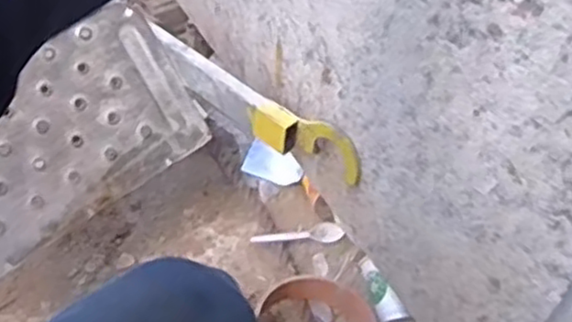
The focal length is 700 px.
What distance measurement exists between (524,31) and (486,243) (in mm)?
237

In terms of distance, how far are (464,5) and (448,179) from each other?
0.19m

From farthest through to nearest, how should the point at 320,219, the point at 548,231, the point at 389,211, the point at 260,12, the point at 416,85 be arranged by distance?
the point at 320,219 → the point at 260,12 → the point at 389,211 → the point at 416,85 → the point at 548,231

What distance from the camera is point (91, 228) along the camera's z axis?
3.543ft

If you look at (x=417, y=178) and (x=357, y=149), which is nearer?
(x=417, y=178)

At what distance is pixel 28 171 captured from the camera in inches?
35.05

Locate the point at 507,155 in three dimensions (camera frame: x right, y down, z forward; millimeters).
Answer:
(181, -6, 615)

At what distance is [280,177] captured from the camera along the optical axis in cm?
116.8

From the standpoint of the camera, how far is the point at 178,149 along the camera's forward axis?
990mm

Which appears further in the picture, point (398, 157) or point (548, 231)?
point (398, 157)

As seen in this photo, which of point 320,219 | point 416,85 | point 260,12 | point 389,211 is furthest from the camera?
point 320,219

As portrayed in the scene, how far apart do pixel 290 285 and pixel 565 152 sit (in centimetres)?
51.1

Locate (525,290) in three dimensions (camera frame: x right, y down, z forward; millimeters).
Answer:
(210, 113, 676)

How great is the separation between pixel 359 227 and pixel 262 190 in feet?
0.81

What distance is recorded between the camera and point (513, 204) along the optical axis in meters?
0.64

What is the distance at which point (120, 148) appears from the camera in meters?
0.96

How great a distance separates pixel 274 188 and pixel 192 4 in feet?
1.16

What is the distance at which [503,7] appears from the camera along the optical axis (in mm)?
542

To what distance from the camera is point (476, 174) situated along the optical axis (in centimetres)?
66.6

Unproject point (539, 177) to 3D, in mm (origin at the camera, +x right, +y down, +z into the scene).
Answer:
(198, 11, 593)

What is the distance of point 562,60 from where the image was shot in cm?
51.5

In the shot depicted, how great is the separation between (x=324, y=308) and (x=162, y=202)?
0.30 m

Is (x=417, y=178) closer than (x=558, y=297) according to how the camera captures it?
No
